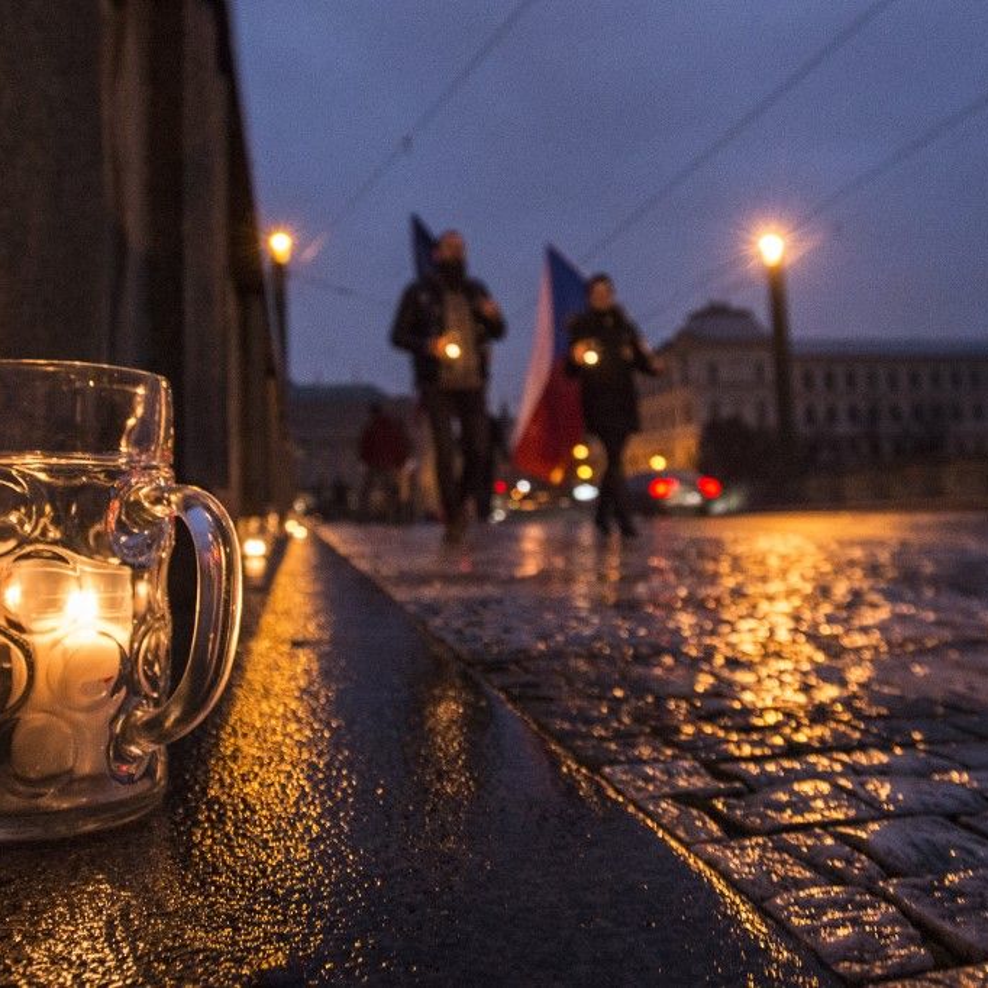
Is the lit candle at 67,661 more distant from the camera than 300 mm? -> Yes.
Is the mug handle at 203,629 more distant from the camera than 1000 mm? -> No.
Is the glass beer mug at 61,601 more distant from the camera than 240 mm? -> Yes.
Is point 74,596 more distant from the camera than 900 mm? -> No.
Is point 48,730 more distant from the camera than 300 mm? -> Yes.
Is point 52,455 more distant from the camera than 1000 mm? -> No.
